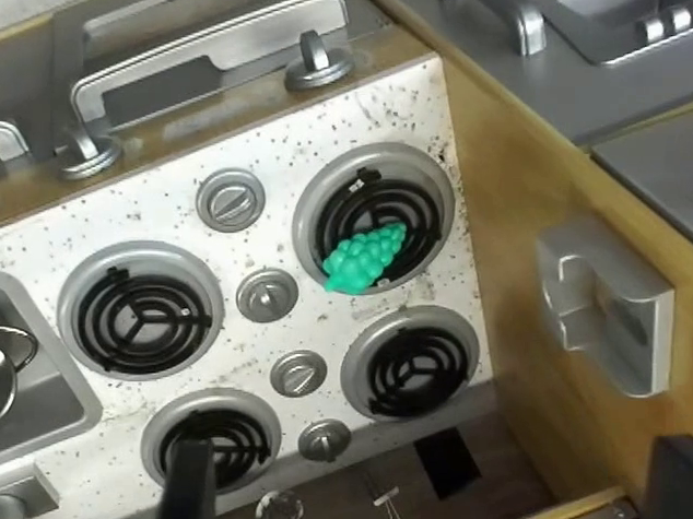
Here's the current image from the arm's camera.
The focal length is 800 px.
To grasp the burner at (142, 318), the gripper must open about 11 cm.
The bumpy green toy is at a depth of 61 cm.
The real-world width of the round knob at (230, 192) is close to 5 cm.
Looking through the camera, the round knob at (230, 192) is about 60 cm away.
